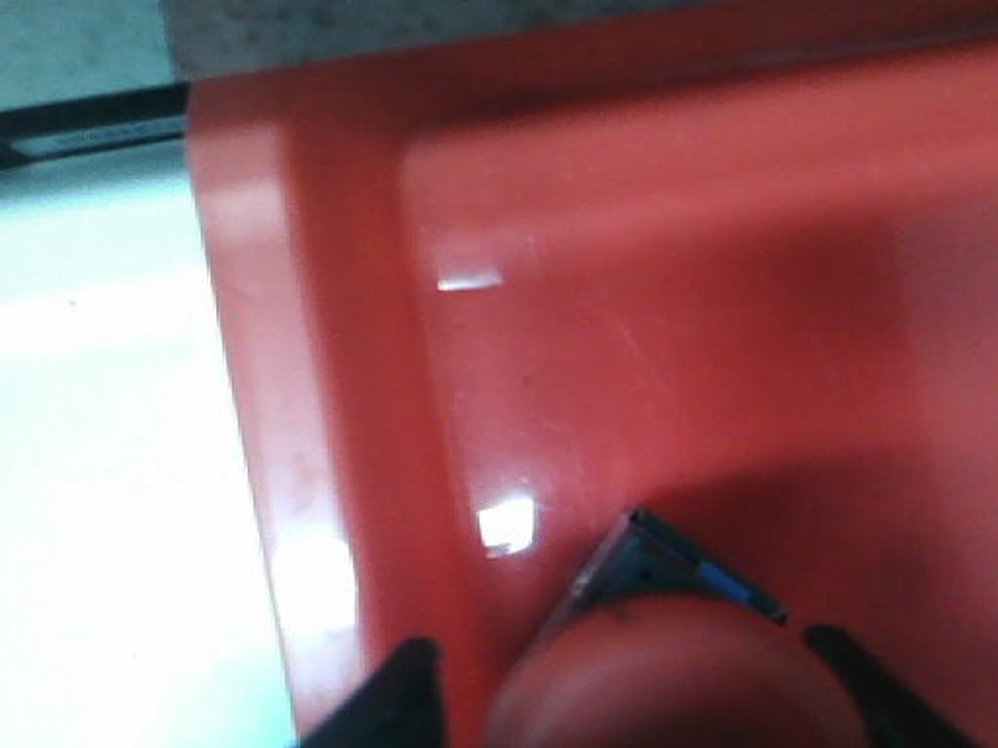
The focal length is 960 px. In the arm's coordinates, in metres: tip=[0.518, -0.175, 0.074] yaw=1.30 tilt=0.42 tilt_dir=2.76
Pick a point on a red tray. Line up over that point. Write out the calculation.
Red tray: pixel (893, 316)
Where the gripper would land: (642, 708)
Error right in the picture ≈ 0.048 m
Error up in the picture ≈ 0.056 m
Picture right, in the arm's axes = (cos(yaw), sin(yaw)) = (cos(1.30), sin(1.30)) = (0.267, 0.964)
Picture up, in the arm's axes = (-sin(yaw), cos(yaw)) = (-0.964, 0.267)
Move = error right × picture right + error up × picture up = 0.048 × (0.267, 0.964) + 0.056 × (-0.964, 0.267) = (-0.041, 0.061) m
Goal = tip + move = (0.518, -0.175) + (-0.041, 0.061) = (0.477, -0.114) m
Distance to move = √((-0.041)² + 0.061²) = 0.073 m
Lined up already (within 0.02 m)? 0.073 ≥ 0.02, so no
